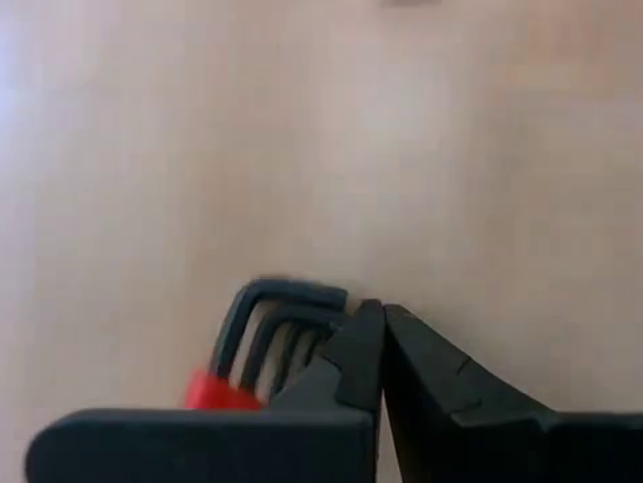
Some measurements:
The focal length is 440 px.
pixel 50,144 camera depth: 118mm
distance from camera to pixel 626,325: 102mm
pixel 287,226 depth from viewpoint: 110mm
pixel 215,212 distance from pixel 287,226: 19mm
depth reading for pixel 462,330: 106mm
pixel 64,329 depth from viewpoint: 114mm
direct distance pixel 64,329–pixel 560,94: 141mm
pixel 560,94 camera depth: 108mm
